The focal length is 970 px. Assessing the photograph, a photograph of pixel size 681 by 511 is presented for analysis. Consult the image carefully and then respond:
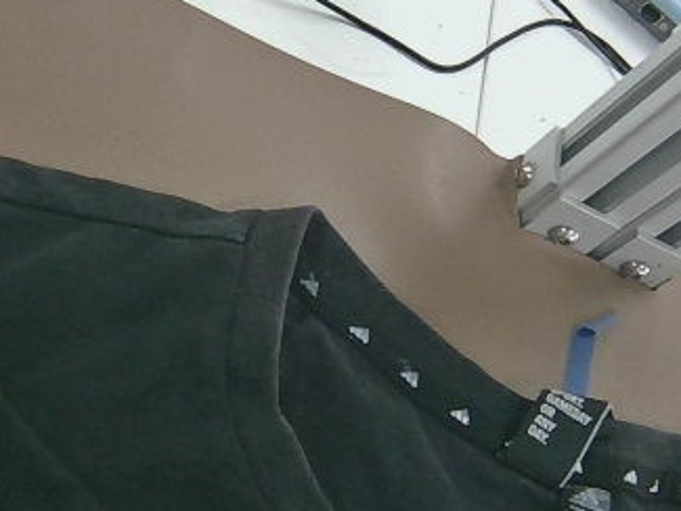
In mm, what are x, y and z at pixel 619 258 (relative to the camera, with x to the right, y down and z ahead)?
(100, 1, 350)

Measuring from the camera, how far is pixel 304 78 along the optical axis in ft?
1.09

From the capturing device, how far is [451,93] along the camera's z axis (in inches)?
20.79

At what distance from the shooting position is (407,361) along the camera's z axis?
29.6 centimetres

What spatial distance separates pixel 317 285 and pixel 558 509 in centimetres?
10.1

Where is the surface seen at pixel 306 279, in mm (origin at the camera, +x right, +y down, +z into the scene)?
(-10, 7, 293)

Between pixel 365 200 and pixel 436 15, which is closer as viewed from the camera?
pixel 365 200

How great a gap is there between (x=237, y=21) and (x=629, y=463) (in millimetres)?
288

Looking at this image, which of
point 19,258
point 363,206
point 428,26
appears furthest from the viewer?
point 428,26

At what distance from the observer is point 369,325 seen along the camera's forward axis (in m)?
0.29

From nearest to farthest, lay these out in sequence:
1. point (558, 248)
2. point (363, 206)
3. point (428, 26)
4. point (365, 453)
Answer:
1. point (365, 453)
2. point (363, 206)
3. point (558, 248)
4. point (428, 26)

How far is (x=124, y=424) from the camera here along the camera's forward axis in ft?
0.81

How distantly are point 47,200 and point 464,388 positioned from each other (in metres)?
0.14

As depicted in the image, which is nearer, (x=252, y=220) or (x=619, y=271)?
(x=252, y=220)

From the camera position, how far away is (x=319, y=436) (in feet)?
0.89

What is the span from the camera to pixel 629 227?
336 millimetres

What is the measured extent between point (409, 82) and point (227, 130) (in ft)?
0.74

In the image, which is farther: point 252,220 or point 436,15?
point 436,15

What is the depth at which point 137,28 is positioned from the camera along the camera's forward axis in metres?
0.31

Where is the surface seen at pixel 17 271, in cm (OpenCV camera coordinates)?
(-8.3, 0.4, 25.2)

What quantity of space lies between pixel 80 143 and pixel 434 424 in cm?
13.3

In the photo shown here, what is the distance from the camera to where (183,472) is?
0.25m

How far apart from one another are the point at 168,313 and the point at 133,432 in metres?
0.04
